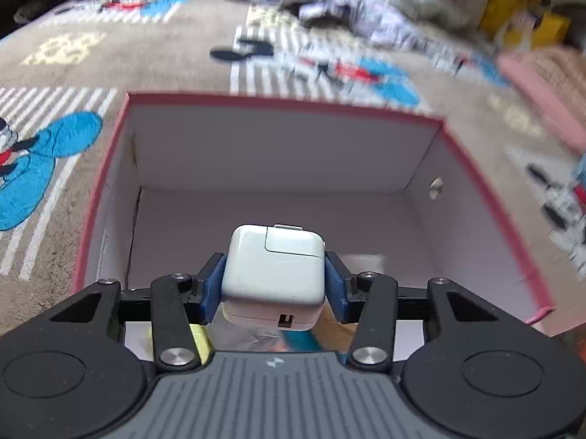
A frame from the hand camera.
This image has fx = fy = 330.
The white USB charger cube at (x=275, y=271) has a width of 0.039 m.
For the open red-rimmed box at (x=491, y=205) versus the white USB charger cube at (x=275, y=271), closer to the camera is the white USB charger cube.
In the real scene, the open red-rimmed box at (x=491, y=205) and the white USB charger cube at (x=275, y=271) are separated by 0.193 m, point to point.
